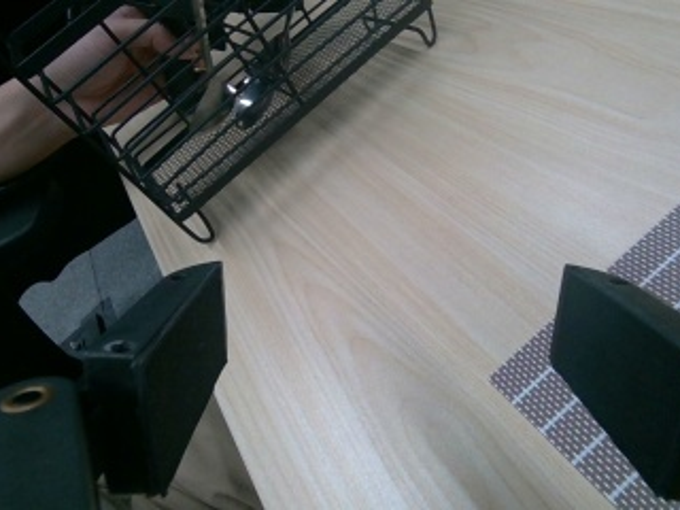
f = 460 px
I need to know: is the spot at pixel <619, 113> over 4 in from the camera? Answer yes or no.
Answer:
Yes.
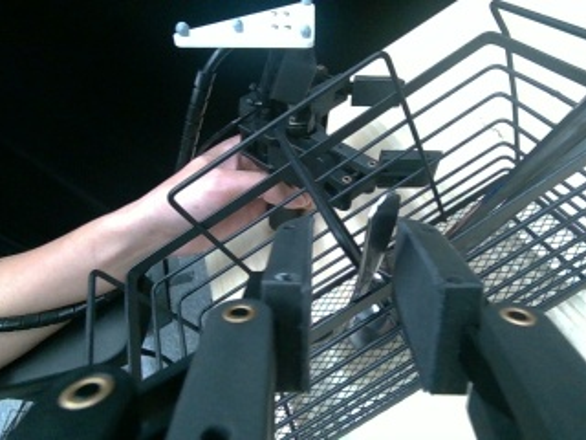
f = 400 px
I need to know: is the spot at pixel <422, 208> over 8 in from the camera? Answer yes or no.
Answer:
Yes.
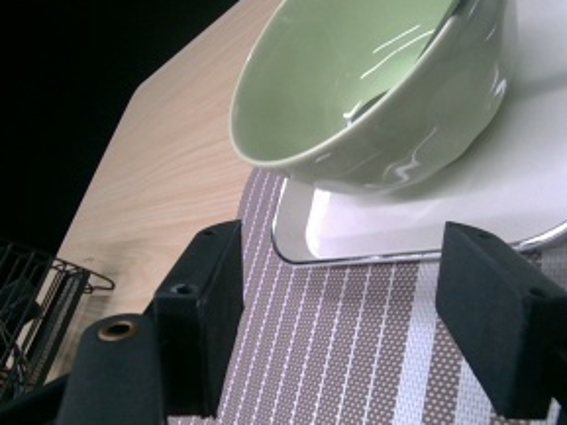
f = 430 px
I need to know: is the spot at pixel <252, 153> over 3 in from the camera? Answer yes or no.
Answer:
Yes.
